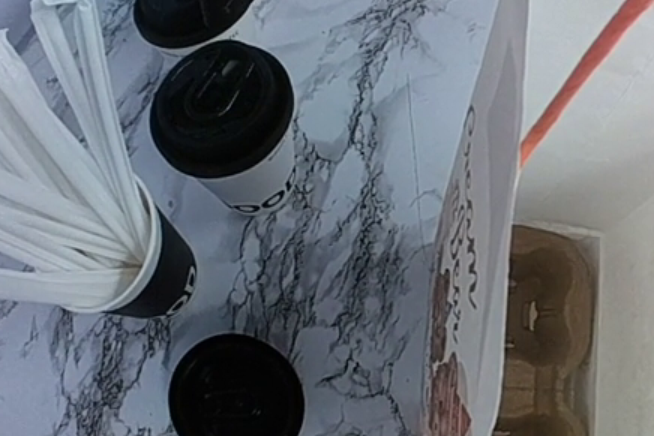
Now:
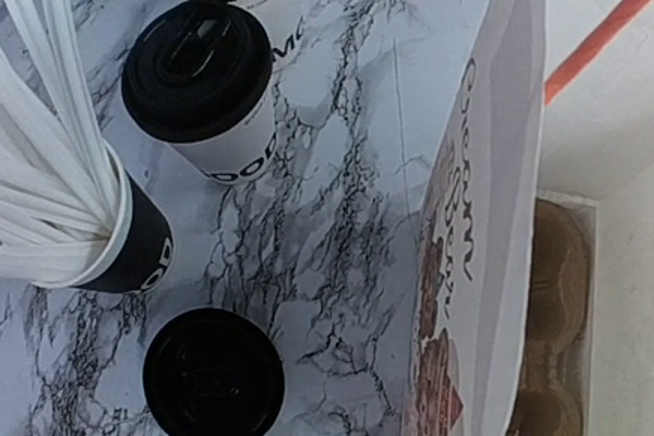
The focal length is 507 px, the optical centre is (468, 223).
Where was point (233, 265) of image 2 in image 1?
[254, 293]
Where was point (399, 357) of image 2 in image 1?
[413, 381]
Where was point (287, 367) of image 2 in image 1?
[306, 390]
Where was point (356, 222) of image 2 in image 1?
[372, 252]
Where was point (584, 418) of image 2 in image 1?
out of view
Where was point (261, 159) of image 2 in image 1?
[282, 192]
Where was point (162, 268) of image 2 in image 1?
[187, 295]
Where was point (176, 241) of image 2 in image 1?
[199, 269]
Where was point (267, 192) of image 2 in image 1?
[287, 223]
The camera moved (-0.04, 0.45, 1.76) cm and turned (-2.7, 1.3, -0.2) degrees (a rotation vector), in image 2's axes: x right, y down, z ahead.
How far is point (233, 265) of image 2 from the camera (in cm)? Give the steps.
In image 1: (254, 293)
Lens distortion: too large to triangulate
Estimated depth ≈ 32.2 cm
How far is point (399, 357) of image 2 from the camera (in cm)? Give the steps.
In image 1: (413, 381)
Lens distortion: small
With the camera's turn undone = (413, 381) rotated by (2.7, -1.3, 0.2) degrees = (402, 355)
Parallax in x = 402 − 399 = 3 px, too small to triangulate
Estimated depth ≈ 32.5 cm
